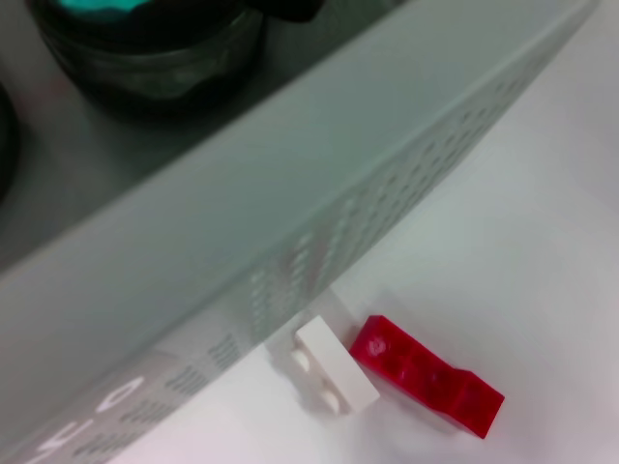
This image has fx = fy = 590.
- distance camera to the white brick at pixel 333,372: 18.0 cm
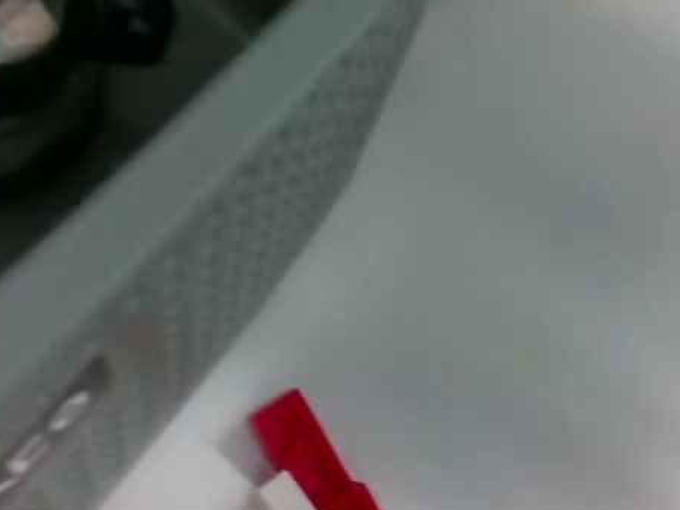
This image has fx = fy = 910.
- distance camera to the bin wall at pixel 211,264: 18.2 cm
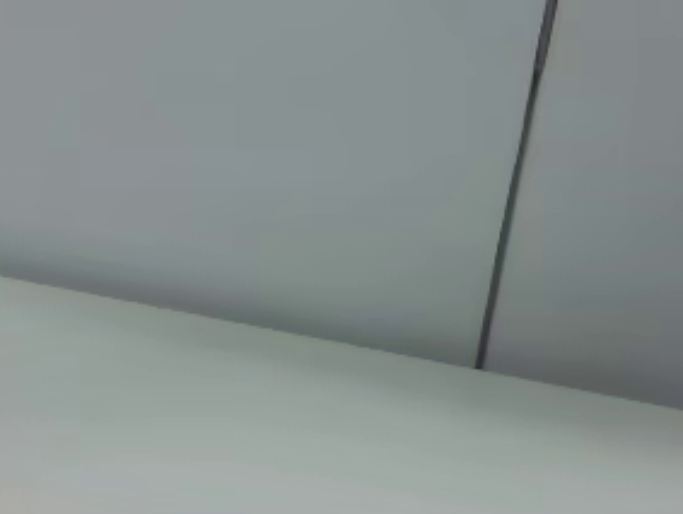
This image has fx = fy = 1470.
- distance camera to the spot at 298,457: 69.0 cm
